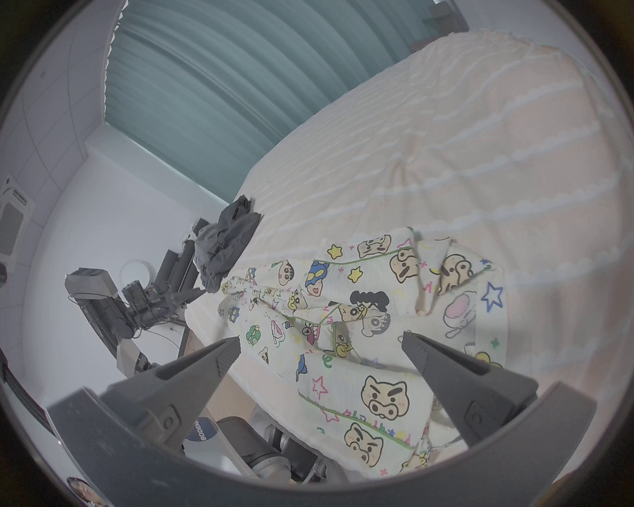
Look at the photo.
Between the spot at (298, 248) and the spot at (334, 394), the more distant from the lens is the spot at (298, 248).
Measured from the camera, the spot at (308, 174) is 52.0 cm away.
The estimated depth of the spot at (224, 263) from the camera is 58.7 cm.
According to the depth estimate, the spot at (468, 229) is 15.5 cm from the camera.
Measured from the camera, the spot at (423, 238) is 19.4 cm away.
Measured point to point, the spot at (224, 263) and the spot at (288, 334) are 47.4 cm apart.
